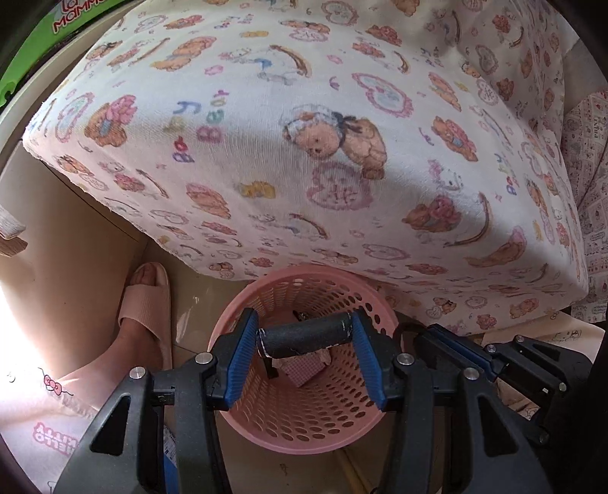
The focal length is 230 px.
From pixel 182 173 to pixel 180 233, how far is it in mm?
152

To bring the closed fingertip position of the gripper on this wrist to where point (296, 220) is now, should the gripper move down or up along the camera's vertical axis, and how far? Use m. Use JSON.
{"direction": "up", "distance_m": 0.053}

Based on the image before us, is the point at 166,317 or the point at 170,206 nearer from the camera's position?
the point at 170,206

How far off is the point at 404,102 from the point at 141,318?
1.530ft

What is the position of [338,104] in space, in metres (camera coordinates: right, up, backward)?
(0.014, 0.060, -0.080)

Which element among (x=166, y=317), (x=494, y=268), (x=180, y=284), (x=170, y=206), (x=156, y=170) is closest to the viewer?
(x=156, y=170)

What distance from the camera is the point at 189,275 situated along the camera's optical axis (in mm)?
447

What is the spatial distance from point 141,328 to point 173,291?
0.373 ft

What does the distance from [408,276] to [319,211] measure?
0.440 ft

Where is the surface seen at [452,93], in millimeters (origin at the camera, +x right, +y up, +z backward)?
(109, 117, -113)

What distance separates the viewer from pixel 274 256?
265mm

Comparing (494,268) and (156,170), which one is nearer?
(156,170)

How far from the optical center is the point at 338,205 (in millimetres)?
94

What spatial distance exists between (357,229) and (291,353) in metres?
0.07

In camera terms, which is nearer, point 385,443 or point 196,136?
point 196,136

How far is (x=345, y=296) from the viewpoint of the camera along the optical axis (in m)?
0.33

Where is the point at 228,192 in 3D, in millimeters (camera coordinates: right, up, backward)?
(-34, 28, -102)

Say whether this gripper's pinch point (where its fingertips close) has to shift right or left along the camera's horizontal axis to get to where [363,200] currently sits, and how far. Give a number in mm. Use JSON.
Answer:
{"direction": "right", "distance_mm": 24}

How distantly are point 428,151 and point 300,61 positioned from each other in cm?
7.6

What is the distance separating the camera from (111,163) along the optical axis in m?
0.08

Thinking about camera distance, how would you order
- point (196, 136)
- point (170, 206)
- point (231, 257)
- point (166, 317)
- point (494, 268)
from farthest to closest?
point (166, 317) → point (231, 257) → point (170, 206) → point (494, 268) → point (196, 136)

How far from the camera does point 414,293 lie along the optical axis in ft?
0.99

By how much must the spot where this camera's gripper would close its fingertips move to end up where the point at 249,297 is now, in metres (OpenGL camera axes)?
(-0.061, -0.016, -0.130)

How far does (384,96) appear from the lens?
0.09 meters

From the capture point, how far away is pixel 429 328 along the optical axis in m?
0.13

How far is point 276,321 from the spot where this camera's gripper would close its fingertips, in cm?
35.0

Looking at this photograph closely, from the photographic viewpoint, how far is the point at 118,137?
2.62 inches
